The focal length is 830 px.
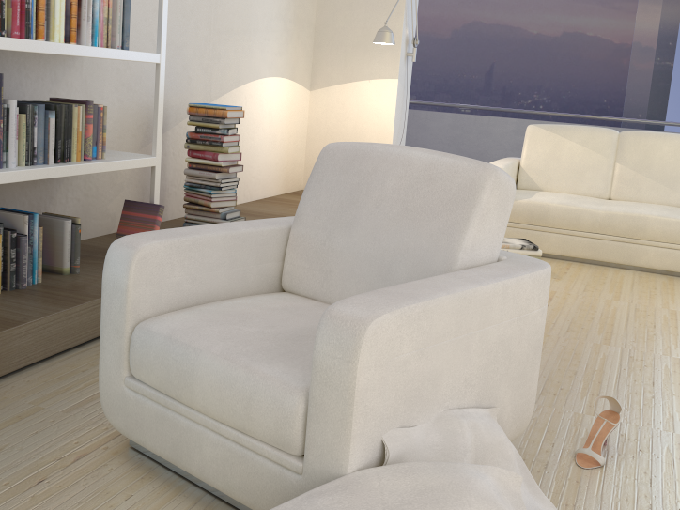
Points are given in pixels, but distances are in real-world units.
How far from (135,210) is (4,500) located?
1995 mm

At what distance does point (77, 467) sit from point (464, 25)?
12070 millimetres

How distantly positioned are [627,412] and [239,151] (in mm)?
2536

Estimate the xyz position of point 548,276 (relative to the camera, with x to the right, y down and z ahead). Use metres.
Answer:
(0.57, 0.06, 2.31)

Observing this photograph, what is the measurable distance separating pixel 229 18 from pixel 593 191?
2755mm

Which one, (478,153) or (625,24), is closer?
(478,153)

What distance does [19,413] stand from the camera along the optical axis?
2.44m

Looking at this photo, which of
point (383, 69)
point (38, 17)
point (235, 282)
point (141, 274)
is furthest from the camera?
point (383, 69)

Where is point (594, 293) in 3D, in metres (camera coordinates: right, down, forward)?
(1.39, 0.21, 4.61)

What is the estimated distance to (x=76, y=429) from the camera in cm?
237

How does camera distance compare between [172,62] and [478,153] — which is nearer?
[172,62]

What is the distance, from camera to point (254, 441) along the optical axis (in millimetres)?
1917

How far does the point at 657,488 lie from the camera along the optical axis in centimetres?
234

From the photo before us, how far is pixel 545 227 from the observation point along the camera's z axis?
5.47m

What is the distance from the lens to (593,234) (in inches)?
211

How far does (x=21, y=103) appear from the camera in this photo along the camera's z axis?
3047 millimetres

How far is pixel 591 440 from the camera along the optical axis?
255 cm

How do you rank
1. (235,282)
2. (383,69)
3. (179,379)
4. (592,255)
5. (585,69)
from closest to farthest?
(179,379) → (235,282) → (592,255) → (383,69) → (585,69)

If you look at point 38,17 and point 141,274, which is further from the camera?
point 38,17

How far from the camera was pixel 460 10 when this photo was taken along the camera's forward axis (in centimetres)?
1308

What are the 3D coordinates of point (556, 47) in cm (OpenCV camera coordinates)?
(359, -344, 1378)

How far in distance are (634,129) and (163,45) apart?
5766mm

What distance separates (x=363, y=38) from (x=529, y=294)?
4429 mm
